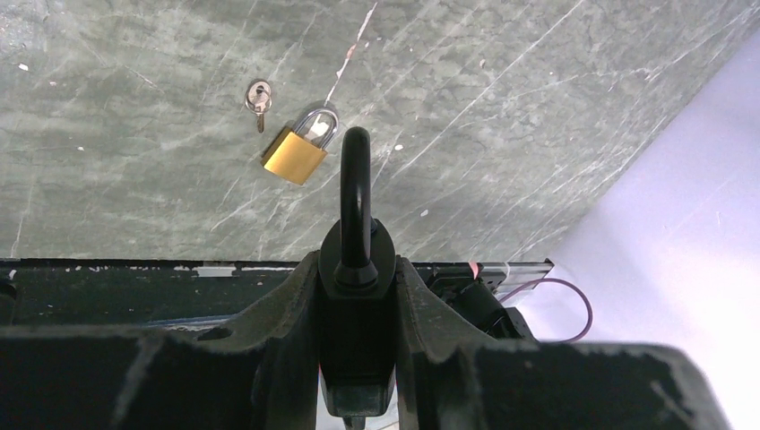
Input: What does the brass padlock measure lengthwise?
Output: 6 centimeters.
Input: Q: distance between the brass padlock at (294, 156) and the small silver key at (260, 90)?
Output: 5 centimeters.
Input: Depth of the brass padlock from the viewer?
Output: 26 centimeters.
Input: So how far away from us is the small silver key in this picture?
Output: 23 centimeters.
